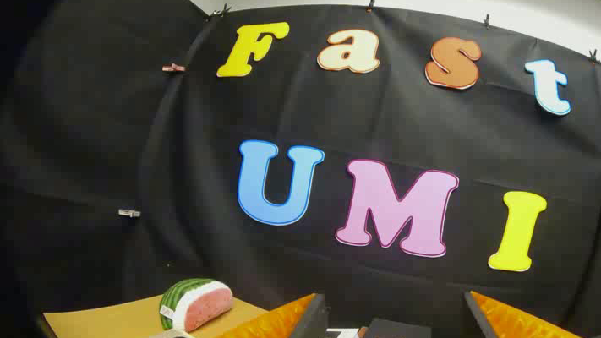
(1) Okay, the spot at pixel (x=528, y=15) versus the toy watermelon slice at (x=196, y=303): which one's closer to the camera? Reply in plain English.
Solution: The toy watermelon slice at (x=196, y=303).
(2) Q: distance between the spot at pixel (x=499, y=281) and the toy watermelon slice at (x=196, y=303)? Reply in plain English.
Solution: I get 951 millimeters.
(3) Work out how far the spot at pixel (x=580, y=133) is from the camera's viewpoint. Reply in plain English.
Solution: Its depth is about 617 millimeters.
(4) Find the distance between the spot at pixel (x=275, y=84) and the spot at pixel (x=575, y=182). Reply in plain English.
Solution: About 1230 millimeters.
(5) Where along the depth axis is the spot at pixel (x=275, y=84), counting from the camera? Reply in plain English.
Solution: Looks like 1081 millimeters.
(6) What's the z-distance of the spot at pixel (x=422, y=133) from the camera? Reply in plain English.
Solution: Somewhere near 839 millimeters.
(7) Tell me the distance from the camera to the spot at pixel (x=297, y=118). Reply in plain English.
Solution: It's roughly 1011 millimeters from the lens.
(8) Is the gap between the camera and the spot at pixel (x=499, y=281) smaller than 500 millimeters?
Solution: No.
